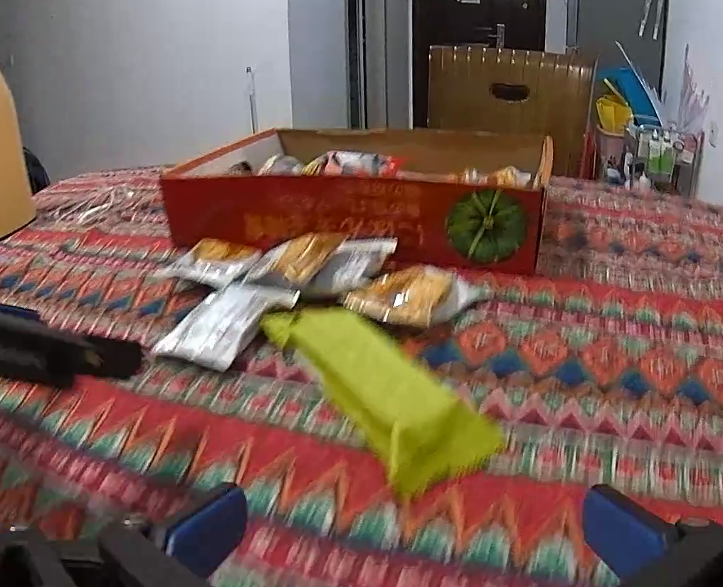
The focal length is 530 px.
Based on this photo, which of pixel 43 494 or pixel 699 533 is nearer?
pixel 699 533

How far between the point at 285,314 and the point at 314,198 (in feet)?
0.37

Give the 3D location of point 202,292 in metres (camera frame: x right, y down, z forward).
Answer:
(-0.119, -0.003, 0.385)

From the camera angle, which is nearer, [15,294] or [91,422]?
[91,422]

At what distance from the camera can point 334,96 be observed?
336.3cm

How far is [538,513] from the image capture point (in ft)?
0.61

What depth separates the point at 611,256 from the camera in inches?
16.19

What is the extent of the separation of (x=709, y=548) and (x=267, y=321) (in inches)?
10.82

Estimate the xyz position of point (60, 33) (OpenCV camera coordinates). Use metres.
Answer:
(-2.238, -1.976, 3.093)

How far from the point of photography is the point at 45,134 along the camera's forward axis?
3.54 metres

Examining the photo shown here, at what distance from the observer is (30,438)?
0.24 meters

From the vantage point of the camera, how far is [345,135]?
1.989 feet

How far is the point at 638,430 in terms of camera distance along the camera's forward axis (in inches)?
8.75

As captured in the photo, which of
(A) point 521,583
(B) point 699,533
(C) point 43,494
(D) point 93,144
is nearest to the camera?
(B) point 699,533

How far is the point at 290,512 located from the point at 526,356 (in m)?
0.16

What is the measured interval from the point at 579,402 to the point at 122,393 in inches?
9.78

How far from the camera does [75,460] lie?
0.749 ft

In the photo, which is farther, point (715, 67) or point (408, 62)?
point (408, 62)

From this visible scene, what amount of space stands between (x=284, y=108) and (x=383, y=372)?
286.2 centimetres

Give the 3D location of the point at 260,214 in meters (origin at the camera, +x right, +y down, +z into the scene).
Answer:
(-0.083, -0.066, 0.427)

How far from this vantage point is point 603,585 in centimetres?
15.1

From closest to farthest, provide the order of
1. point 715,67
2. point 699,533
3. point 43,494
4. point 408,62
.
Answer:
point 699,533, point 43,494, point 715,67, point 408,62

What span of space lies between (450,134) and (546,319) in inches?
12.13
